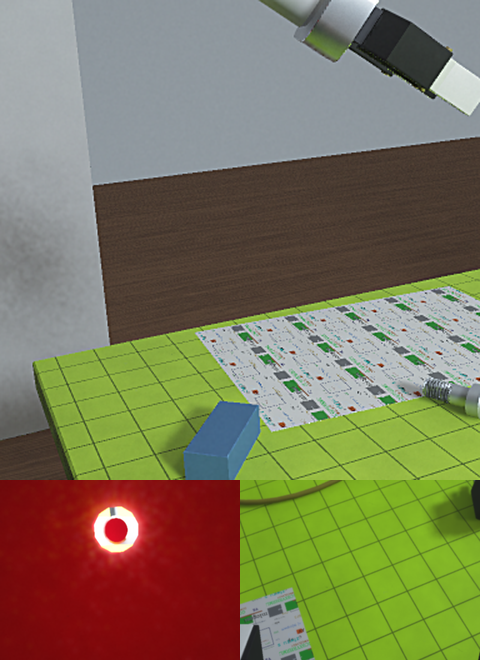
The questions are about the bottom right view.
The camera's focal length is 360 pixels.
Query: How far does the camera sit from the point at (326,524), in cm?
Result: 44 centimeters
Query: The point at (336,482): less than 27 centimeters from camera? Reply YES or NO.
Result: NO
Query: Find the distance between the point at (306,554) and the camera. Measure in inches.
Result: 16 inches
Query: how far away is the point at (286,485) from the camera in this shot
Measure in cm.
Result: 47 centimeters
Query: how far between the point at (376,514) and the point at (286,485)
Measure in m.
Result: 0.13 meters
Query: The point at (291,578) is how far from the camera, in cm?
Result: 40 centimeters
